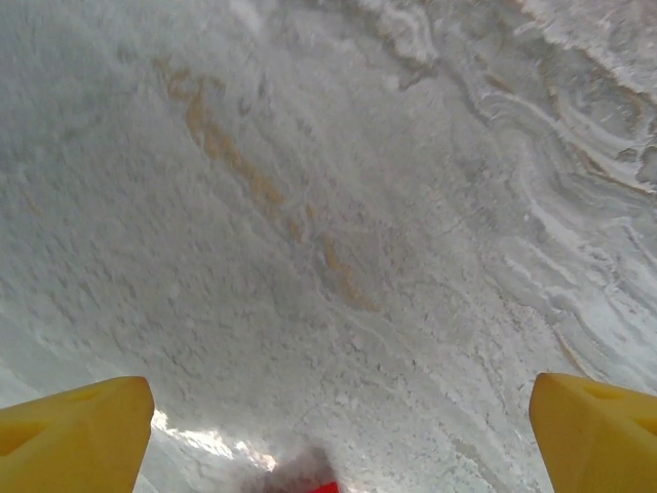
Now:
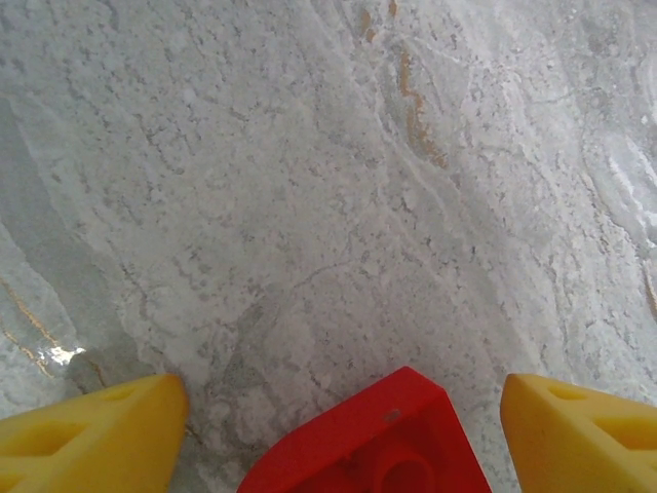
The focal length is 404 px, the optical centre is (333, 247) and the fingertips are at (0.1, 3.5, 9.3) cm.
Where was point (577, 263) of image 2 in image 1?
[498, 345]
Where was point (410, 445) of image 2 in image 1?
out of view
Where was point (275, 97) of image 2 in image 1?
[246, 305]
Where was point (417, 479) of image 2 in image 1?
out of view
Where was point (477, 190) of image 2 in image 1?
[406, 318]
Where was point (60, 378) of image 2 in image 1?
out of view
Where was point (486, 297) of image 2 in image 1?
[432, 392]
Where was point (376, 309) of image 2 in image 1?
[353, 426]
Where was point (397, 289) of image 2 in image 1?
[365, 407]
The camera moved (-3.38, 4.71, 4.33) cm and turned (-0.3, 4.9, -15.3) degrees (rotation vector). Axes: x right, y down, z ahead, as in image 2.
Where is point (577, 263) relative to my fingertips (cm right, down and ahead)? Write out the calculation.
In image 1: (498, 345)
Lens distortion: small
With the camera's turn undone = (498, 345) rotated by (0.3, -4.9, 15.3) degrees = (429, 375)
Parallax in x = 429 - 577 = -148 px
Pixels from centre = 429 - 333 = 96 px
Depth = (focal length × move right - pixels from centre × move ahead) / parallax = (404 × (-3.38) - 96 × 4.33) / (-148) = (-1365.52 - 415.68) / (-148) = -1781.2 / (-148) = 12.0 cm
Right of the camera = (x - centre x) × depth / focal length = (577 - 333) × 12.0 / 404 = 7.2 cm
Down from the camera = (y - centre y) × depth / focal length = (263 - 247) × 12.0 / 404 = 0.5 cm
From the fingertips = (right, down, depth) - fingertips = (7.2, 0.5, 12.0) - (0.1, 3.5, 9.3) = (7.1, -3.0, 2.7) cm
Between the fingers? no
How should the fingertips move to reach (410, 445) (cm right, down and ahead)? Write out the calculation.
In image 1: out of view, so can't triangulate
Depth ≈ 8.3 cm
Right of the camera = (x - centre x) × depth / focal length = (410 - 333) × 8.3 / 404 = 1.6 cm
Down from the camera = (y - centre y) × depth / focal length = (445 - 247) × 8.3 / 404 = 4.1 cm
From the fingertips = (right, down, depth) - fingertips = (1.6, 4.1, 8.3) - (0.1, 3.5, 9.3) = (1.5, 0.6, -1.0) cm
Between the fingers? yes
